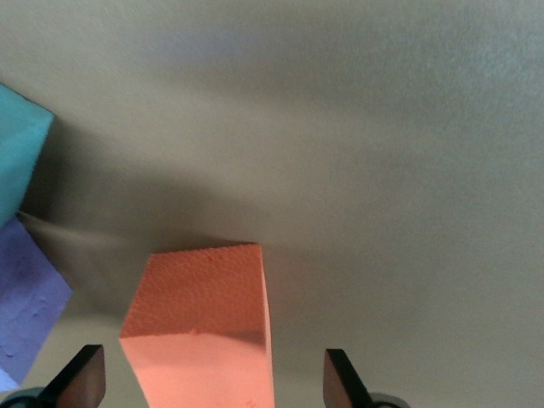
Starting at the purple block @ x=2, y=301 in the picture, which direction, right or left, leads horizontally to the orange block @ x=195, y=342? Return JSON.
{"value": "right"}
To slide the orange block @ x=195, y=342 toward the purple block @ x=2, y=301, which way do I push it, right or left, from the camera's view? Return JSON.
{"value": "left"}
